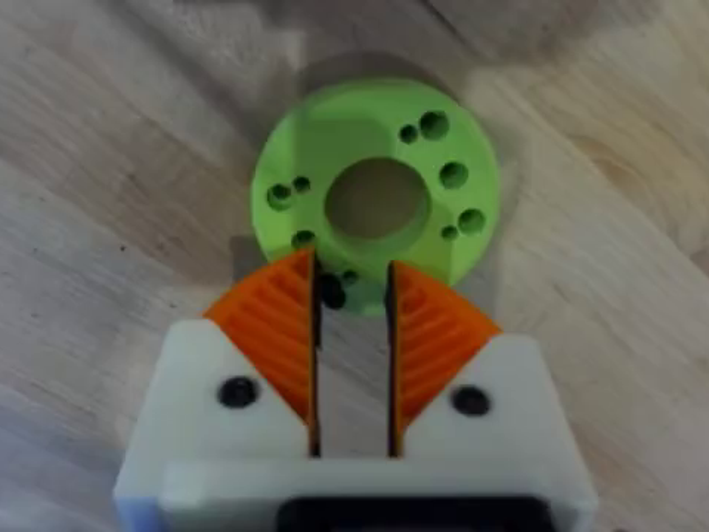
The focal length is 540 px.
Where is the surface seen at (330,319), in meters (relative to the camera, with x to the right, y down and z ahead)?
(-0.011, 0.023, 0.234)

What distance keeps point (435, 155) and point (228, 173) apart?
7.7 centimetres

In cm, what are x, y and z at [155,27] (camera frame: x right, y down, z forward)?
(-6.7, -8.1, 18.0)

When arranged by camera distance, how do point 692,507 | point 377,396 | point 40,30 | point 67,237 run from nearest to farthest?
point 40,30 < point 67,237 < point 377,396 < point 692,507

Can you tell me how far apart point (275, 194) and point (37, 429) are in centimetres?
15.7

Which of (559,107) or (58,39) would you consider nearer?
(58,39)

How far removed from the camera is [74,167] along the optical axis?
0.644 ft

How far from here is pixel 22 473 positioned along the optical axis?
0.25m

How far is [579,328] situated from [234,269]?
15.7 cm

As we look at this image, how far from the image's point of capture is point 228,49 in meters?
0.19

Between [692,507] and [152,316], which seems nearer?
[152,316]

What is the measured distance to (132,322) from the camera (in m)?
0.23

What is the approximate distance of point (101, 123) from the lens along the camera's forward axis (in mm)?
191

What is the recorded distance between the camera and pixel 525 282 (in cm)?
23.7

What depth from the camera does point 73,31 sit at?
0.18m

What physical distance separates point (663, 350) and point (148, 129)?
0.25 m

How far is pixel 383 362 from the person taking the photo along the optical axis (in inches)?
9.69

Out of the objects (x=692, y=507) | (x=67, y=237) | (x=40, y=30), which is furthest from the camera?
(x=692, y=507)

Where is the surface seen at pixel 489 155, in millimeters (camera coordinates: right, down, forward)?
(49, -40, 198)

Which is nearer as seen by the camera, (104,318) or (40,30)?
(40,30)

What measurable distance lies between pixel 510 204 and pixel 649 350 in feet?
0.35

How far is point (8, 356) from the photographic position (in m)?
0.23

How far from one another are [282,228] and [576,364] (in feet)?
0.51
